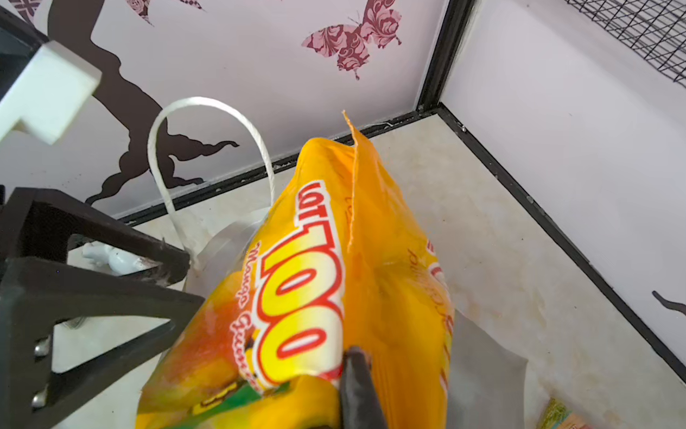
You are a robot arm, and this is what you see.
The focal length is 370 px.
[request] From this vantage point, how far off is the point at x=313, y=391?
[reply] about 3.3 inches
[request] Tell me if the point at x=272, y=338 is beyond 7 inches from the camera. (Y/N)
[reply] N
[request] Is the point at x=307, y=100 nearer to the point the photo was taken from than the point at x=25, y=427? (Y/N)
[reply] N
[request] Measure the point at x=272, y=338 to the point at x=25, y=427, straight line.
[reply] about 4.6 inches
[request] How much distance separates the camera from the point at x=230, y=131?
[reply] about 22.7 inches
